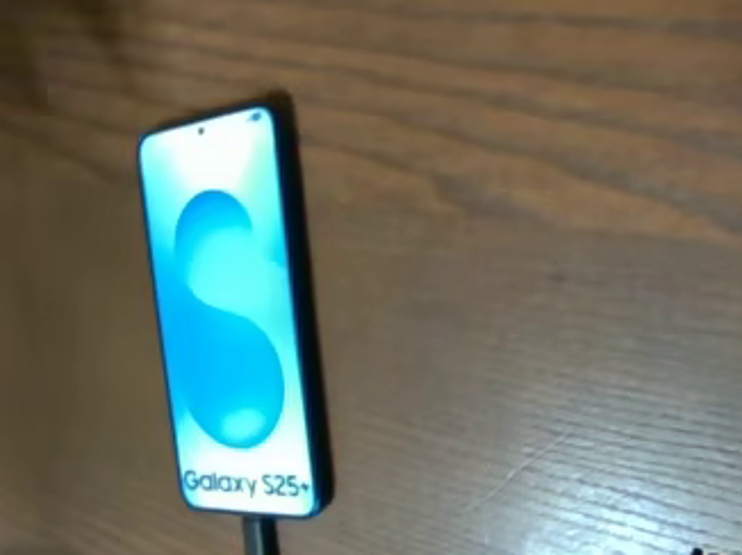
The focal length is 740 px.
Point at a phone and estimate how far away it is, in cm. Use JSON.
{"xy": [219, 155], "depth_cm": 27.8}
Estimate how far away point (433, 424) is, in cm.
26.4
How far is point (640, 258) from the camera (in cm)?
22.5
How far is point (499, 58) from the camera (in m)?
0.236
